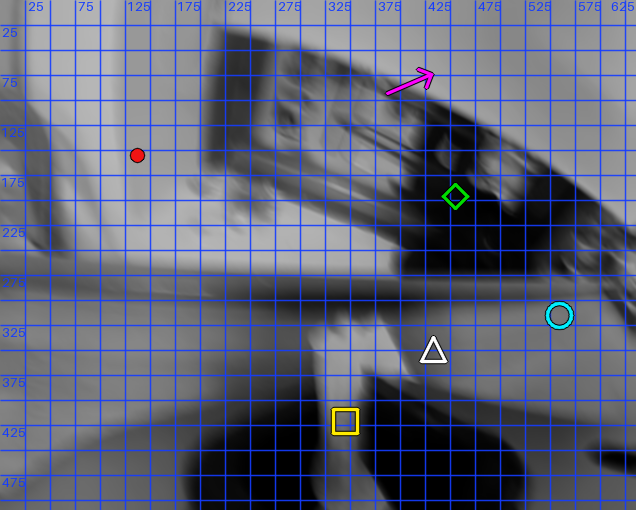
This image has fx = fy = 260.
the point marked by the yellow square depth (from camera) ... 9.5 cm
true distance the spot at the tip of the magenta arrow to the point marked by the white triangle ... 43.8 cm
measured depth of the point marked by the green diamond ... 72.2 cm
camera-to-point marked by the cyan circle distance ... 18.9 cm
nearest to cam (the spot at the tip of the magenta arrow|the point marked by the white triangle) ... the point marked by the white triangle
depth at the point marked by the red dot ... 40.6 cm
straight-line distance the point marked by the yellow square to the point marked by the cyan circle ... 23.4 cm
